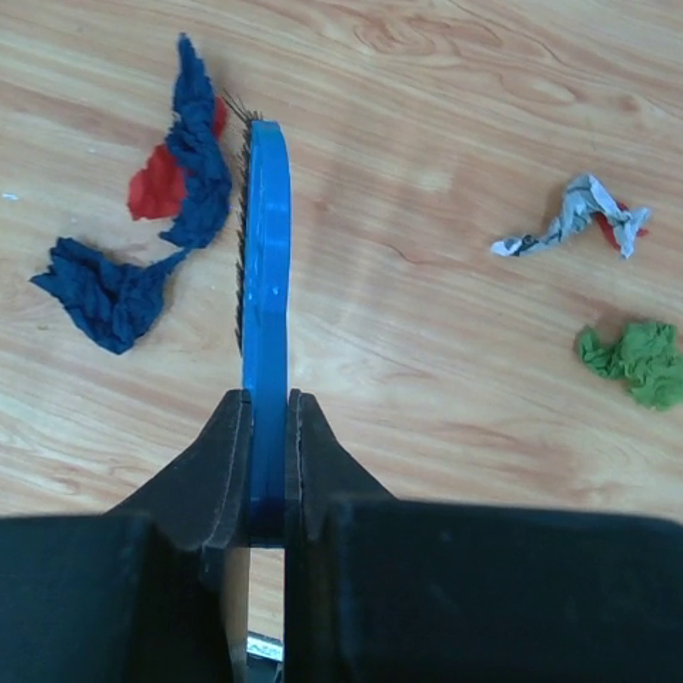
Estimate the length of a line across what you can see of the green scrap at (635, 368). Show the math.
Physical size: about 4.7 cm
Opposite edges: (635, 320), (635, 400)
Apparent size = 400 - 320 = 80 px
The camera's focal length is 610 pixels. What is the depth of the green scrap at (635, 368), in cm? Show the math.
Depth = focal length * physical size / apparent size = 610 * 4.7 / 80 = 35.8 cm
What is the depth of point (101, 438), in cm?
36.4
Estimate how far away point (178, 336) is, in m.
0.356
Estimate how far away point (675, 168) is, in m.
0.345
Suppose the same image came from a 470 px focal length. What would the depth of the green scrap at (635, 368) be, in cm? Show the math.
Depth = focal length * physical size / apparent size = 470 * 4.7 / 80 = 27.6 cm
